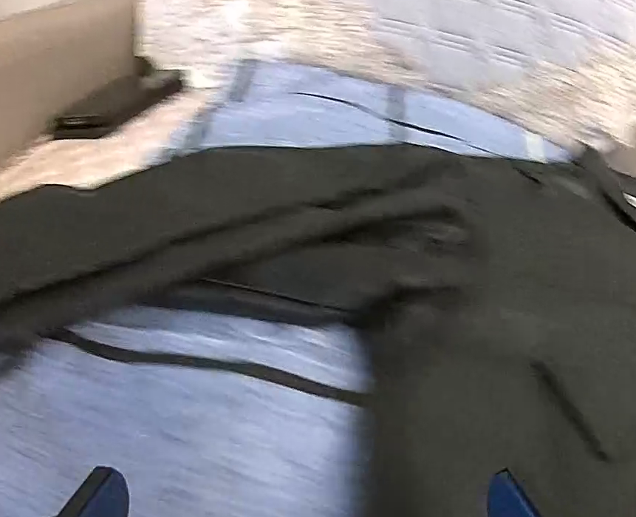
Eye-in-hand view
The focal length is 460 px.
Question: camera to point (57, 352) distance pls
Tell me briefly.
Answer: Roughly 6.8 inches from the viewpoint.

Question: From where the camera sits, does point (518, 151) lie nearer than point (551, 442)?
Answer: No.

Question: From point (321, 108), how far is point (524, 14)? Tell me briefly.
Answer: roughly 10.3 inches

Question: Compute the depth of point (524, 14) in camera coordinates. Tell me briefly.
Answer: Looks like 16.4 inches.

Question: For my depth test, please say which of point (599, 424) and point (321, 108) is the farther object. Answer in a sentence.
Answer: Point (321, 108) is more distant.

Question: If you measured straight from point (295, 326) to point (551, 442) with a ruler, what would you get? Tell me briefly.
Answer: Close to 5.1 inches.

Question: How far is point (599, 424) located from point (518, 151)? Tell me briefly.
Answer: About 13.1 inches apart.

